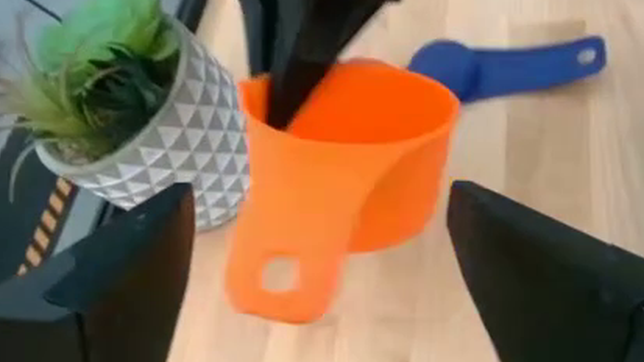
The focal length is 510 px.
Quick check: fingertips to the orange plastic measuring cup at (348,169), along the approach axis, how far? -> roughly 3.9 cm
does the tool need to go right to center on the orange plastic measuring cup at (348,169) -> yes
